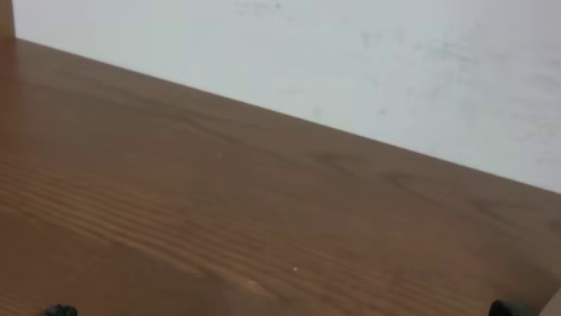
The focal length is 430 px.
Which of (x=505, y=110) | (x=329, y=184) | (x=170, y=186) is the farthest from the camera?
(x=505, y=110)

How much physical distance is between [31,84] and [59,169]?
0.210 m

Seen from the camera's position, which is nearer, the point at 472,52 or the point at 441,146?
the point at 472,52

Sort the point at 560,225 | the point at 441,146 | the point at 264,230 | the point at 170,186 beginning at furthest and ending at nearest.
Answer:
the point at 441,146 > the point at 560,225 > the point at 170,186 > the point at 264,230

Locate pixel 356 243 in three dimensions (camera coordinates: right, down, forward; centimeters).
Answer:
(7.2, 8.1, 40.1)

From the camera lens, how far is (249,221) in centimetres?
39.7

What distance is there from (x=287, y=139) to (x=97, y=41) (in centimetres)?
33.5

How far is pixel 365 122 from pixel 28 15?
537 mm

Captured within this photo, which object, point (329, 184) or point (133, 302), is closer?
point (133, 302)

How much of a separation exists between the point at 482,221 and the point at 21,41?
0.715 metres

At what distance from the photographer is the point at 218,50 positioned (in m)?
0.608

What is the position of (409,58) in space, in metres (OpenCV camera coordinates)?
(0.166, -0.129, 0.557)

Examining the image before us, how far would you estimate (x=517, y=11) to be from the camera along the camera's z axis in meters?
0.507

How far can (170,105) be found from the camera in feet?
1.883

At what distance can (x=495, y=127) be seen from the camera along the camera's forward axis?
1.879ft

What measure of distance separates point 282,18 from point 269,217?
291mm

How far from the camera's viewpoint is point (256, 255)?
35.7cm

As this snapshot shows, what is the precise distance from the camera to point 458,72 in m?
0.552

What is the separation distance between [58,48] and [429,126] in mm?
575

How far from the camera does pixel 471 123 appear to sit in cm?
57.7

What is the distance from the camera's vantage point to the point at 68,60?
0.634m

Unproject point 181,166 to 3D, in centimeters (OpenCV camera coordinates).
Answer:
(-10.6, 0.9, 45.3)
